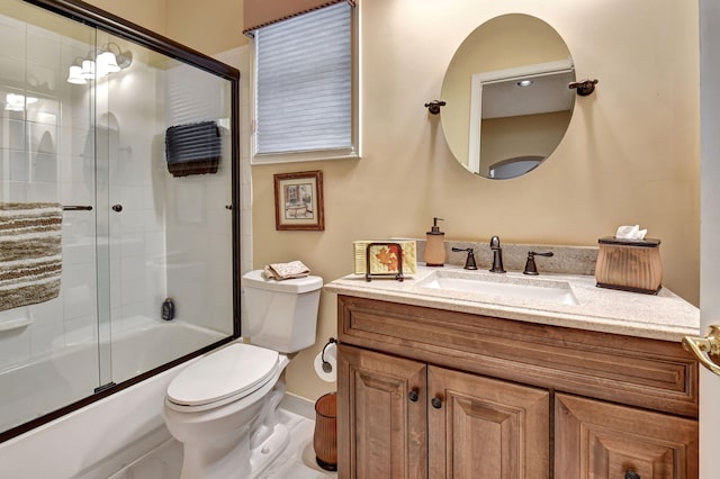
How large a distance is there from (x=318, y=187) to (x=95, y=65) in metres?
1.32

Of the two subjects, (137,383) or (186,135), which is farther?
(186,135)

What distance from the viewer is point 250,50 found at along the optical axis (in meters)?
2.00

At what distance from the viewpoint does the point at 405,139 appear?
1.57m

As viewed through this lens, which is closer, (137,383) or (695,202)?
(695,202)

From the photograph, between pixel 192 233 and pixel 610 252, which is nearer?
pixel 610 252

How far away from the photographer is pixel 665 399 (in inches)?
28.4

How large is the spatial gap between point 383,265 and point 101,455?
146cm

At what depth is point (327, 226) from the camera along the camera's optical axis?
1810 millimetres

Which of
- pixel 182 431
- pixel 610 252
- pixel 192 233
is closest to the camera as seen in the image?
pixel 610 252

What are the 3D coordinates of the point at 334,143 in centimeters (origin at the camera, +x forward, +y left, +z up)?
(174, 13, 51)

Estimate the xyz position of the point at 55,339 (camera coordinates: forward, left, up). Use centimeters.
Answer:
(176, 161, -53)

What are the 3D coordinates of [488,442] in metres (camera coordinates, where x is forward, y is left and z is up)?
(0.90, -0.35, -0.55)

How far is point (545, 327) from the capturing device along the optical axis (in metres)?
0.83

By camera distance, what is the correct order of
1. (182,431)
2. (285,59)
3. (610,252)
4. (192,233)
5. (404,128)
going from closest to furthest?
(610,252), (182,431), (404,128), (285,59), (192,233)

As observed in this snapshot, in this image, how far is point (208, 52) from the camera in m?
2.25

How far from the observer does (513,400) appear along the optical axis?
871mm

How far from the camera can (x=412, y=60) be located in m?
1.54

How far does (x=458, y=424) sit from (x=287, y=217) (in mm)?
1371

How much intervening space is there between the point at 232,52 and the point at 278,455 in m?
2.36

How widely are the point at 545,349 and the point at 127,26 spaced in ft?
7.42

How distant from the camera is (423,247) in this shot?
152 cm

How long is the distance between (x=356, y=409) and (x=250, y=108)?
1.77 metres
